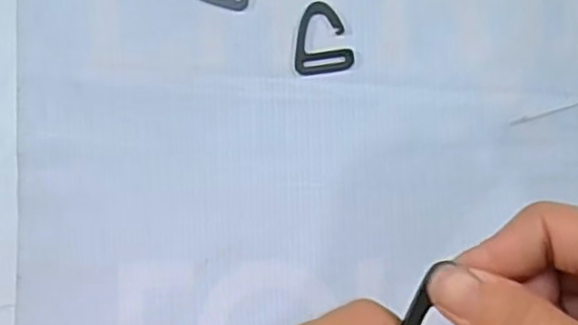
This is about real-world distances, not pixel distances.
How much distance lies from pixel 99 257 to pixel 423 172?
208mm

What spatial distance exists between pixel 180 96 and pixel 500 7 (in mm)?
206

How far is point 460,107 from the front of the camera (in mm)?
411

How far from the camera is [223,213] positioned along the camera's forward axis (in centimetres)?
41.4

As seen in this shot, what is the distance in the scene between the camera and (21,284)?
1.357 feet

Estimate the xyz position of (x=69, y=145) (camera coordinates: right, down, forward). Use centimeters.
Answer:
(-14.0, -1.1, 41.5)

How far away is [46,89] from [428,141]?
0.24m

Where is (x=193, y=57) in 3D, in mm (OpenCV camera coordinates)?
(-61, -67, 417)

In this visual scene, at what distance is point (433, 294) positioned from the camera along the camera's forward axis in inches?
7.86

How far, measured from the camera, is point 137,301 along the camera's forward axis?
1.339 feet

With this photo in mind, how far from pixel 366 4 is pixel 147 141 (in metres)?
0.16

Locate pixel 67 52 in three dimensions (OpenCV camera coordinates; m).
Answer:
(-0.143, -0.070, 0.417)

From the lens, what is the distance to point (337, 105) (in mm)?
411

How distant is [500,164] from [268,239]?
0.15 metres

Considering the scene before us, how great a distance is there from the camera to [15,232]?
0.41 metres

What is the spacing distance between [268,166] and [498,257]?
0.23 m

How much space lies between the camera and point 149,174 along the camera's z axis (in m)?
0.41

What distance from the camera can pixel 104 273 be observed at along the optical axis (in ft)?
1.34
